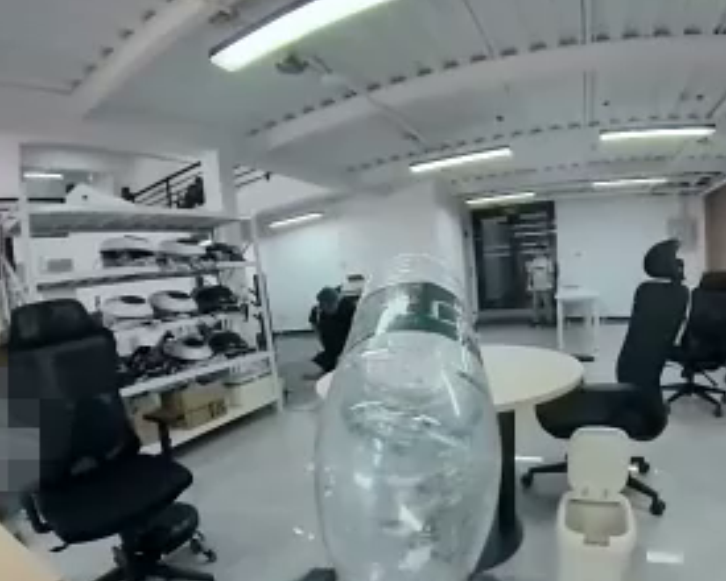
Operator: i need the depth for the spot at [545, 450]
1. 4.12 m
2. 1.06 m
3. 2.09 m
Robot: 3
Operator: i need the depth for the spot at [212, 294]
1. 6.28 m
2. 1.60 m
3. 3.17 m
4. 0.81 m
Robot: 3
Operator: i need the depth for the spot at [183, 80]
1. 2.88 m
2. 1.92 m
Robot: 1
Operator: i need the depth for the spot at [479, 128]
1. 4.52 m
2. 8.44 m
3. 2.42 m
Robot: 1
Operator: i need the depth for the spot at [162, 99]
1. 0.93 m
2. 2.07 m
3. 3.08 m
4. 1.39 m
Robot: 3
